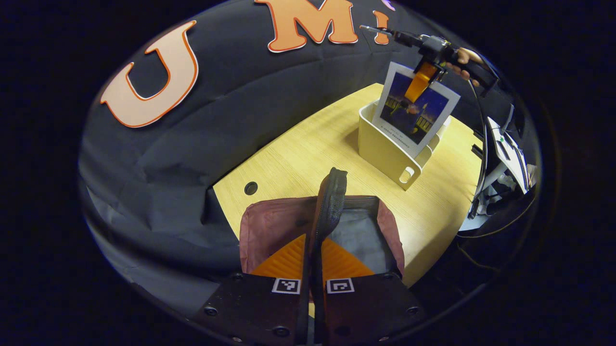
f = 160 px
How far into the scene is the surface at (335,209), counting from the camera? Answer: Approximately 5.5 inches.
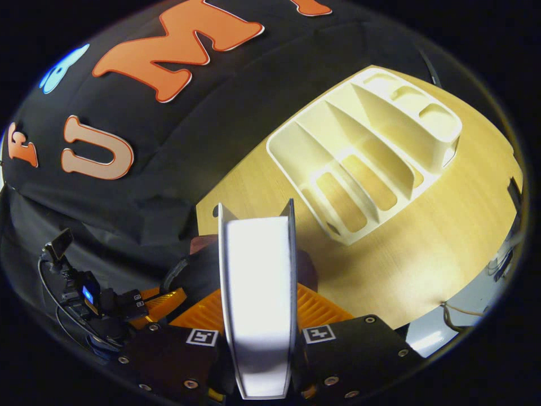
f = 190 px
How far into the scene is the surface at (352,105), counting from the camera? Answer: Approximately 12.0 inches.
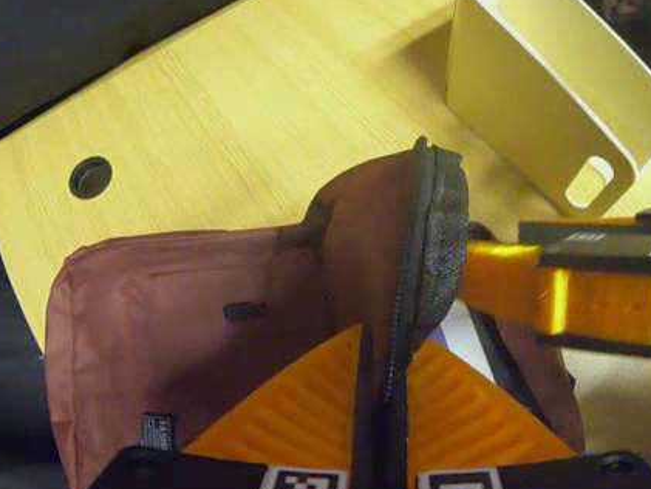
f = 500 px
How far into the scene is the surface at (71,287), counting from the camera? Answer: Approximately 13.9 inches.
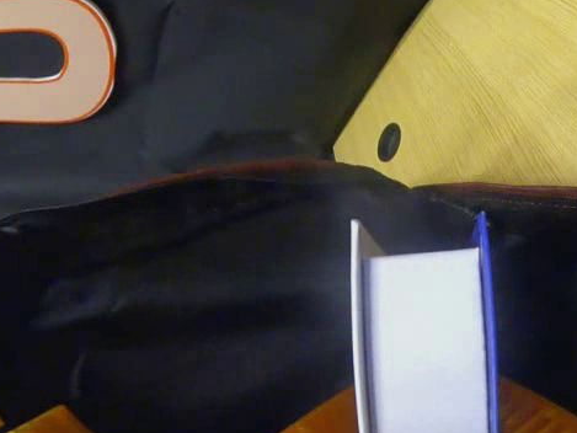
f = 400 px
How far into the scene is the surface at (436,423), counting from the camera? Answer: Approximately 3.3 inches.
